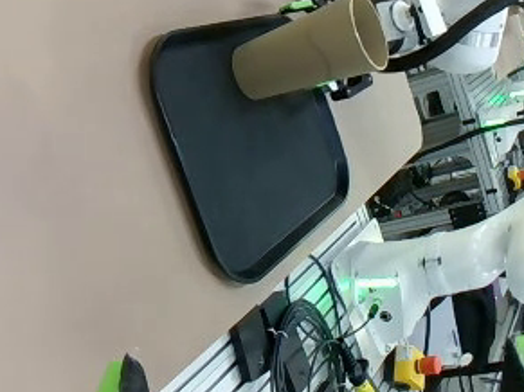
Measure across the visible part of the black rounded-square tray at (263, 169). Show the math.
True size ~ 26.5 cm
Edges: (212, 25), (292, 247)
Size in pixels = sqrt((292 - 212)**2 + (247 - 25)**2) = 236 px
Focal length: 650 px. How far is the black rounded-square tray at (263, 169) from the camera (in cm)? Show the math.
Depth = focal length * true size / size in pixels = 650 * 26.5 / 236 = 73.0 cm
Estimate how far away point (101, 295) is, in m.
0.497
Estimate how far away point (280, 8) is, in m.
0.856
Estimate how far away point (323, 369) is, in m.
1.018
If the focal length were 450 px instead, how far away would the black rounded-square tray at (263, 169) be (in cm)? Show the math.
Depth = focal length * true size / size in pixels = 450 * 26.5 / 236 = 50.5 cm
